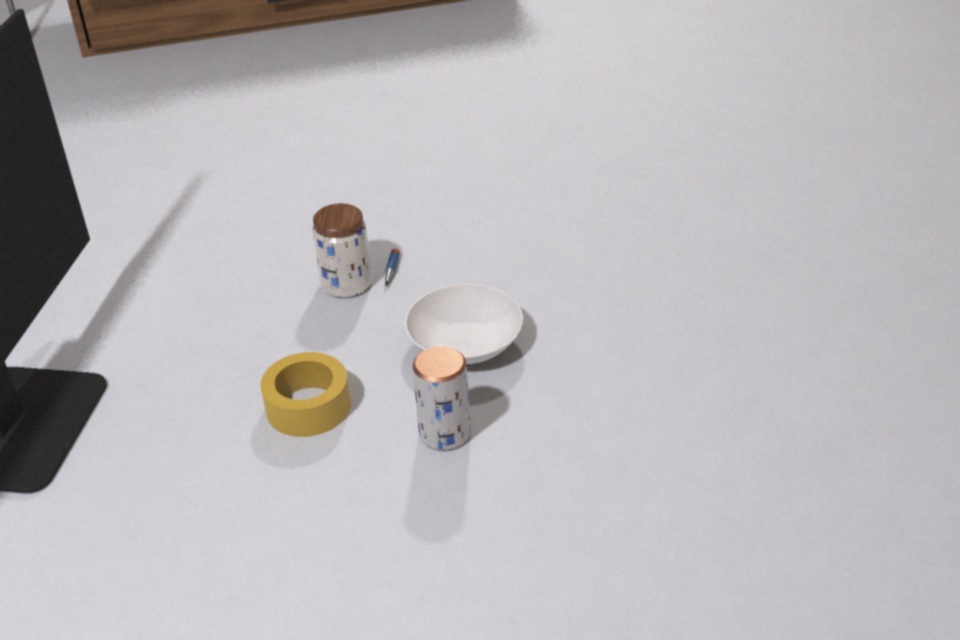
Does the jar at pixel [342, 250] surpass 3 cm in width?
yes
Judging by the image, how wide do you think the can at pixel [442, 397] is? No need to be exact.
6 cm
between the can at pixel [442, 397] and the jar at pixel [342, 250] which is further from camera
the jar
Work out how long the jar at pixel [342, 250] is. No need to be exact.
14 cm
